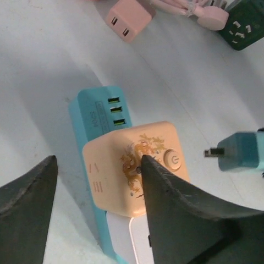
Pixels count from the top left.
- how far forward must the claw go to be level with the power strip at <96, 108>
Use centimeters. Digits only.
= 7.4
